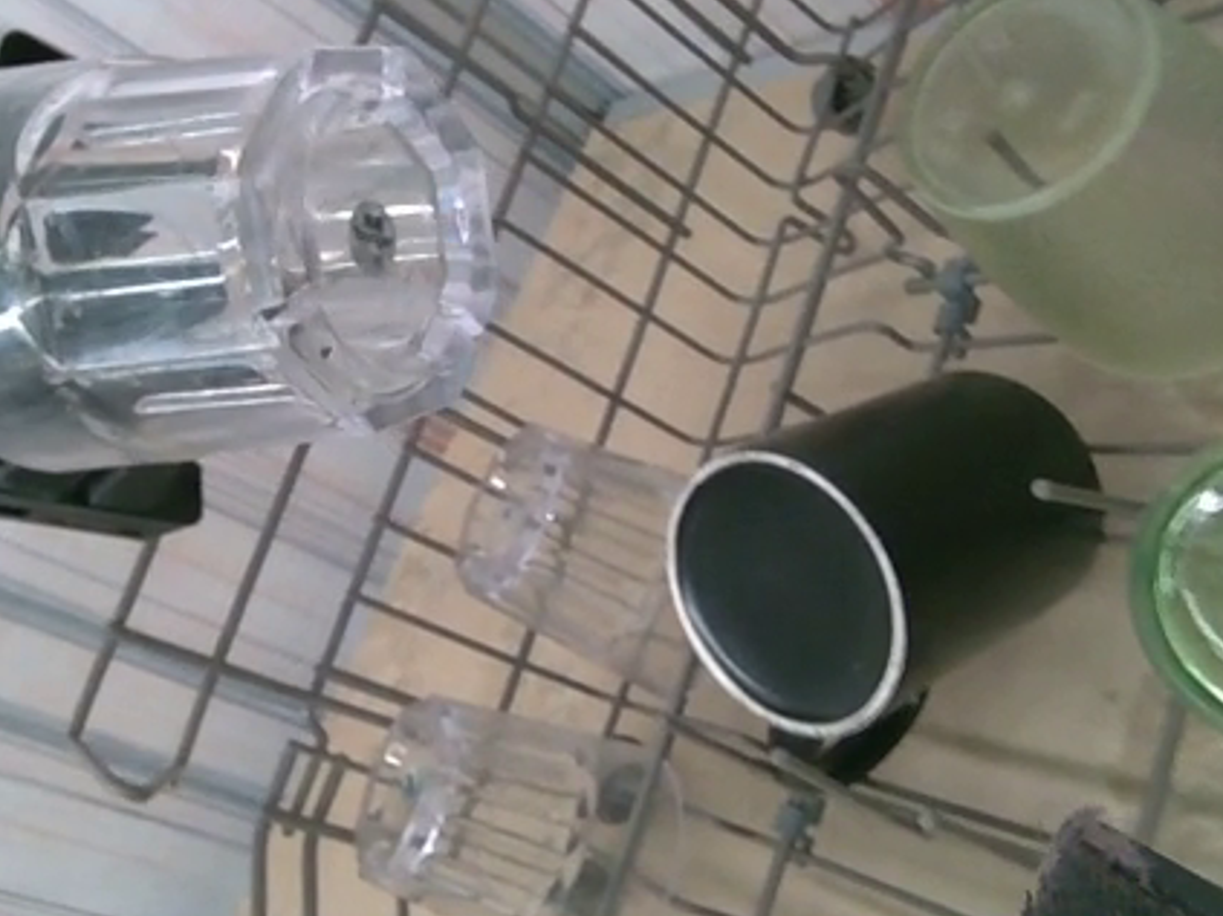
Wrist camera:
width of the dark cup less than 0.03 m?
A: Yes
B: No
B
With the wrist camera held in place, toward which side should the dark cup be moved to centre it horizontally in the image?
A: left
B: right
A
